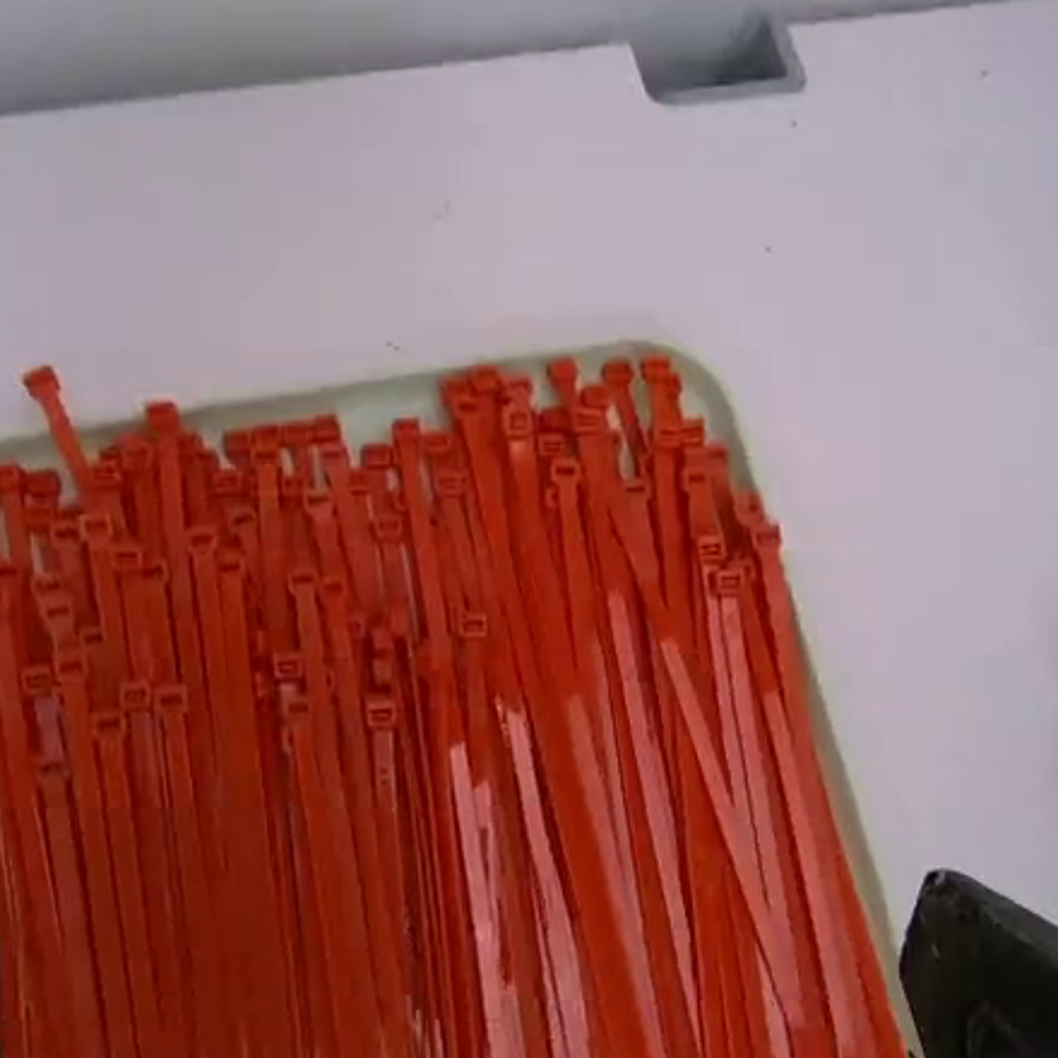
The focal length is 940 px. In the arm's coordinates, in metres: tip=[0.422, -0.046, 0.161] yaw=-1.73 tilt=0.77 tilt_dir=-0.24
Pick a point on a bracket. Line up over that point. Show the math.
Bracket: at (717, 51)
Spot straight below the gripper: (401, 902)
Error right in the picture ≈ 0.126 m
Error up in the picture ≈ 0.331 m
Picture right, in the arm's axes = (cos(yaw), sin(yaw)) = (cos(-1.73), sin(-1.73)) = (-0.159, -0.987)
Picture up, in the arm's axes = (-sin(yaw), cos(yaw)) = (0.987, -0.159)
Move = error right × picture right + error up × picture up = 0.126 × (-0.159, -0.987) + 0.331 × (0.987, -0.159) = (0.307, -0.177) m
Target = tip + move = (0.422, -0.046) + (0.307, -0.177) = (0.729, -0.223) m
Length of the move = √(0.307² + (-0.177)²) = 0.354 m
Lined up to begin with (within 0.02 m)? 0.354 ≥ 0.02, so no
